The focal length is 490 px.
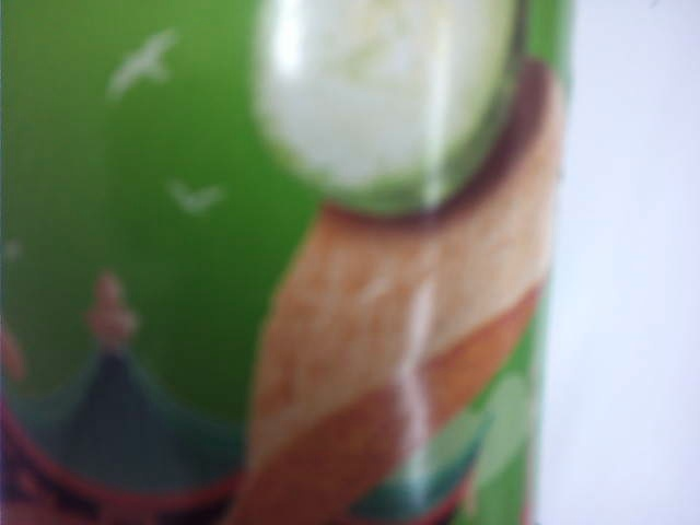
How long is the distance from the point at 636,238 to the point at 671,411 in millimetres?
55

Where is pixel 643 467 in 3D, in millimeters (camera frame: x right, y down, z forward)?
(87, 62, 152)

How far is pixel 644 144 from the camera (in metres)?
0.14

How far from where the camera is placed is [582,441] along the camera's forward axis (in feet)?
0.49

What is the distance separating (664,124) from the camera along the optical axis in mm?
144

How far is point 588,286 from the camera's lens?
5.68 inches

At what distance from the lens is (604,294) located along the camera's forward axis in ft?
0.48

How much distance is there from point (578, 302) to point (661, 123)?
57mm

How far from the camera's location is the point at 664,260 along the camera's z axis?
147 mm

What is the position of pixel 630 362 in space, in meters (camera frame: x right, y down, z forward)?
(0.081, 0.029, 0.148)

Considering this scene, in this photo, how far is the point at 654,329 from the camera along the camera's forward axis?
0.15 meters

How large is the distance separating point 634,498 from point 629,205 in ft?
0.29

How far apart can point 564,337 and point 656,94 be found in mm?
74

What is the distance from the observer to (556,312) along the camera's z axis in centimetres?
14.3

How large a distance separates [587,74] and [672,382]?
9.4 cm

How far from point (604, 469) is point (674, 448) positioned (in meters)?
0.02

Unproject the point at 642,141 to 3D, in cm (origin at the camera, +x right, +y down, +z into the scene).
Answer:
(8.1, -3.5, 14.3)

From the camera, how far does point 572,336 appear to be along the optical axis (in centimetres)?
14.5
